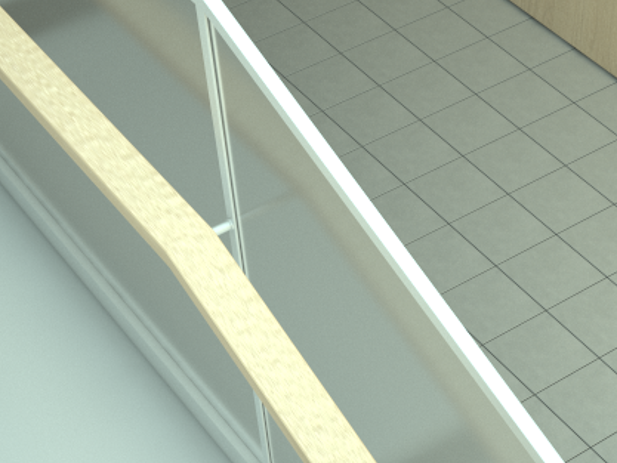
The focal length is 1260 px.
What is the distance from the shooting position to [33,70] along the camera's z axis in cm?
220

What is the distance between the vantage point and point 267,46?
654 cm

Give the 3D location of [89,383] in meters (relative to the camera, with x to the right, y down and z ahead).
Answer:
(-0.47, 0.33, 2.75)

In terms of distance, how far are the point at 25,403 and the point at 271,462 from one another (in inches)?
24.5

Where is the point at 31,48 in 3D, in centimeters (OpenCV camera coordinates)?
(-45, -29, 225)

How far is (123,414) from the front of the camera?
267cm

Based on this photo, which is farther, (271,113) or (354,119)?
(354,119)

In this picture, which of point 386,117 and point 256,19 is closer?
point 386,117

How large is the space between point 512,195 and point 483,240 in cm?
32

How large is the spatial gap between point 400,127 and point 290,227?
13.8 ft

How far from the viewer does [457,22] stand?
21.7 feet

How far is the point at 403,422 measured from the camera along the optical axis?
177 centimetres

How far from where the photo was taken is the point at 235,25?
5.75 ft

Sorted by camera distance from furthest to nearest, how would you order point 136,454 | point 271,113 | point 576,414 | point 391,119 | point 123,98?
point 391,119
point 576,414
point 136,454
point 123,98
point 271,113

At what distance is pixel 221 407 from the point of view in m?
2.53

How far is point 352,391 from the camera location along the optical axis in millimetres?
1887

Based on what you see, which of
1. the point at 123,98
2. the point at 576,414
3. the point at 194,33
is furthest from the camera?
the point at 576,414

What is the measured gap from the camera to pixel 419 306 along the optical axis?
1.58 meters

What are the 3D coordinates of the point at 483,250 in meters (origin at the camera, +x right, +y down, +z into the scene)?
(0.73, 0.08, 5.35)

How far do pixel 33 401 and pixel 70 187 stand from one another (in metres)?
0.46

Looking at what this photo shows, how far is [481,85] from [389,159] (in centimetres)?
69

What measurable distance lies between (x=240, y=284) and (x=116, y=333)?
42.7 inches
